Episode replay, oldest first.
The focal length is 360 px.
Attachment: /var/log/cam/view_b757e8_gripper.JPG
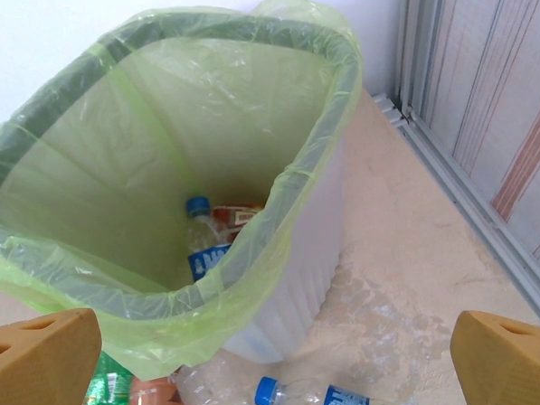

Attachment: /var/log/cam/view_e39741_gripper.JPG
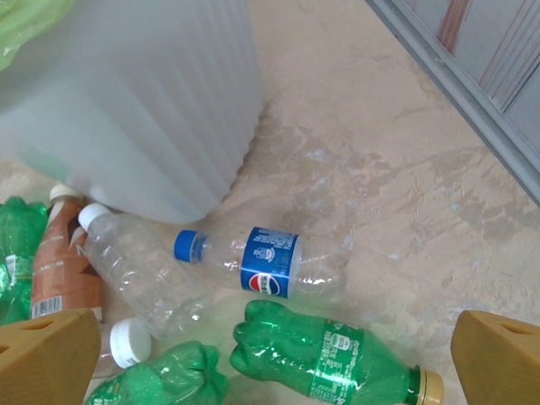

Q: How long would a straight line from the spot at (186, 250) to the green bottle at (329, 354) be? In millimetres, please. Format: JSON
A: {"estimate_mm": 152}
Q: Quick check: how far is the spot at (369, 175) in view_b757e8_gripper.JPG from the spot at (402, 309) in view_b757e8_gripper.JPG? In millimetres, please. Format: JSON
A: {"estimate_mm": 208}
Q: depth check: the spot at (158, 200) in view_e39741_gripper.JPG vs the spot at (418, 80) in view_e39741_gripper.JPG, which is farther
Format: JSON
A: {"estimate": "spot at (418, 80) in view_e39741_gripper.JPG"}
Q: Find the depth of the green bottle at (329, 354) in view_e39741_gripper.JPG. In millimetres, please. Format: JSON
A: {"estimate_mm": 261}
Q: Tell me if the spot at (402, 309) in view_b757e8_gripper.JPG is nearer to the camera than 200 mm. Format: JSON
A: {"estimate": false}
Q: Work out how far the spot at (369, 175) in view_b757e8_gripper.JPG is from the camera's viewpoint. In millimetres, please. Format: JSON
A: {"estimate_mm": 548}
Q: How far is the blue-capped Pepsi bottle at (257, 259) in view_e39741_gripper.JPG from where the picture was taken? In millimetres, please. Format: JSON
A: {"estimate_mm": 299}
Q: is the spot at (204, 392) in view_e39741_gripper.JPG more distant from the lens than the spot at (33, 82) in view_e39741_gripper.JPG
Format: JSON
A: {"estimate": true}
